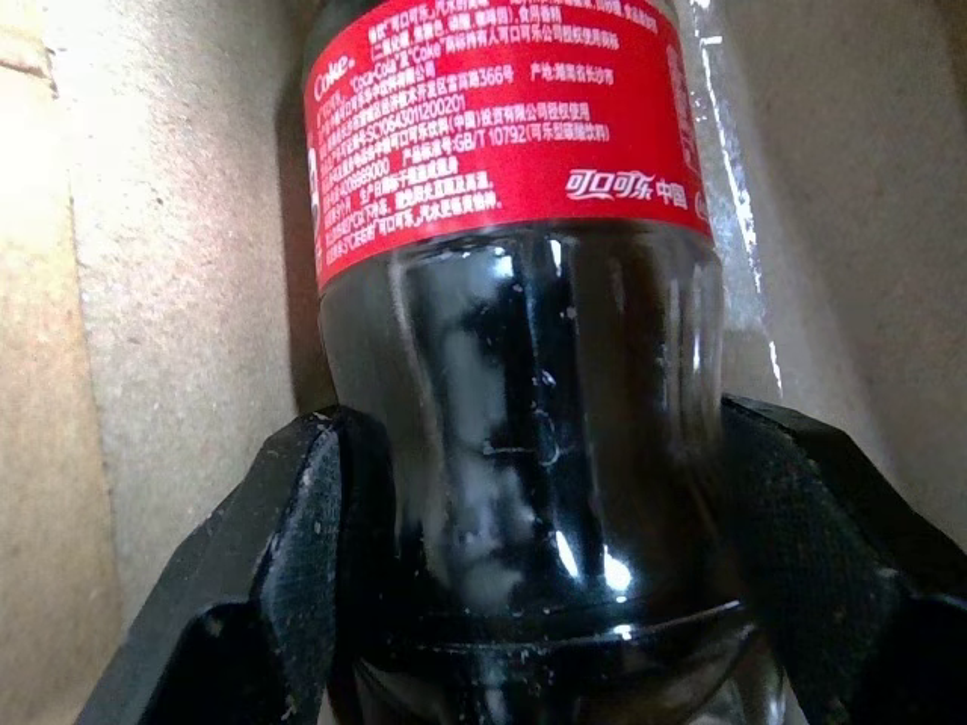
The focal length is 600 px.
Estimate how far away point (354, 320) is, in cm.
8.4
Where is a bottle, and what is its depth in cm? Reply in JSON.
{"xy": [519, 271], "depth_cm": 7.6}
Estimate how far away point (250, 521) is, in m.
0.067
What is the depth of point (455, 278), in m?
0.077
